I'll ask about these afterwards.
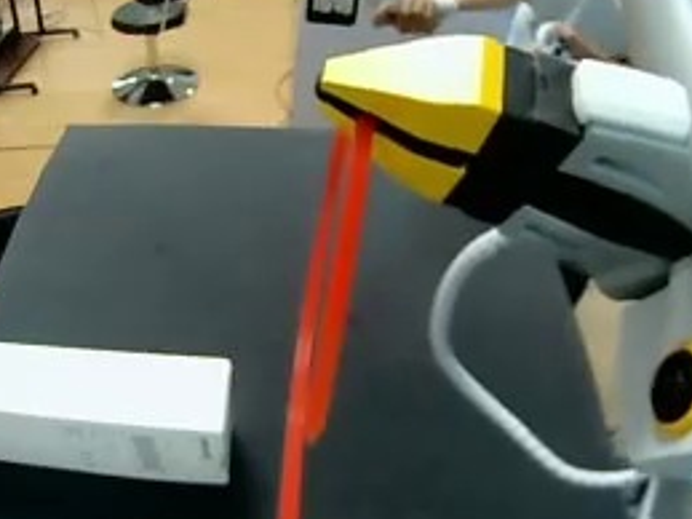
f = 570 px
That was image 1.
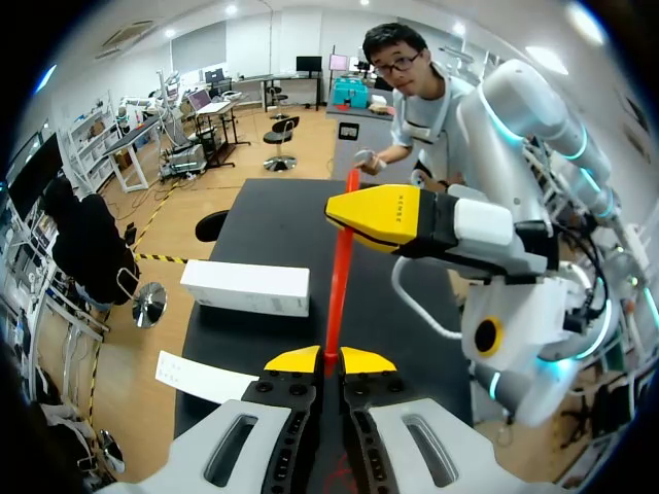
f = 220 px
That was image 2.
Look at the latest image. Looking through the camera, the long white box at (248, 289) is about 0.4 metres away.
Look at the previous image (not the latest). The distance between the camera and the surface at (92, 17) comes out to 2.8 metres.
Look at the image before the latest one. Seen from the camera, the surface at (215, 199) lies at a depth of 0.7 metres.
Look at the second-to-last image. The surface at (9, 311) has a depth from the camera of 0.5 metres.
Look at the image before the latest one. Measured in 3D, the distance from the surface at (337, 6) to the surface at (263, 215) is 1.2 metres.
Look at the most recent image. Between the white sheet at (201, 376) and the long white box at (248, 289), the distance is 0.2 metres.
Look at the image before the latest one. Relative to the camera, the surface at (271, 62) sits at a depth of 2.6 metres.
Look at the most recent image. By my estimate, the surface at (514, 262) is 0.1 metres from the camera.
